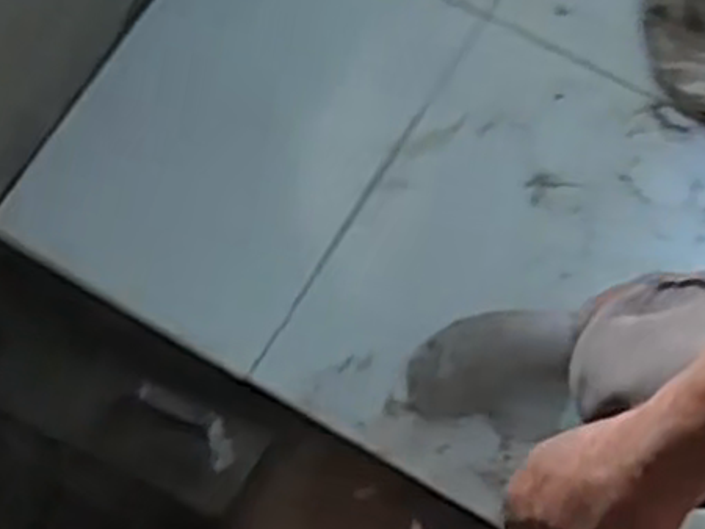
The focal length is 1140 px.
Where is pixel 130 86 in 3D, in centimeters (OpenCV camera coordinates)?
(-26.2, -21.1, 135.8)

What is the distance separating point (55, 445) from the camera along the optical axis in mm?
1158

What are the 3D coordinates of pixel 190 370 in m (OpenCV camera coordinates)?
(-0.166, 0.108, 1.194)

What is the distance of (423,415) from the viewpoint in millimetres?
1162

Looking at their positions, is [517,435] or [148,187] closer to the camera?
[517,435]

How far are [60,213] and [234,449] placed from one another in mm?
334

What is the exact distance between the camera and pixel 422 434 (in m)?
1.153

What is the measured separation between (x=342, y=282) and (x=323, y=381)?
0.353 ft

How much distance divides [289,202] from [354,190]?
0.076 m

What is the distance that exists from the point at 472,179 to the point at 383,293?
0.163m

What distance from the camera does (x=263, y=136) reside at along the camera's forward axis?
4.375ft

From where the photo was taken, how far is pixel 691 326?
670mm

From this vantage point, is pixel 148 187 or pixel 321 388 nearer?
pixel 321 388

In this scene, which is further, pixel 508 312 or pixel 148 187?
pixel 148 187

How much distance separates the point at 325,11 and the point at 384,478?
1.862ft

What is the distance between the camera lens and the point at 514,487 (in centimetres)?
50.9

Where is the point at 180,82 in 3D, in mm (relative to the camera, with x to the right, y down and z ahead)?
(-204, -218, 1361)

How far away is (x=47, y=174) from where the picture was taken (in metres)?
1.299

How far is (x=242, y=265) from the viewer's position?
1.265m

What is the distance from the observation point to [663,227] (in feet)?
3.957

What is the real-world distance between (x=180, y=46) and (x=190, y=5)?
55mm
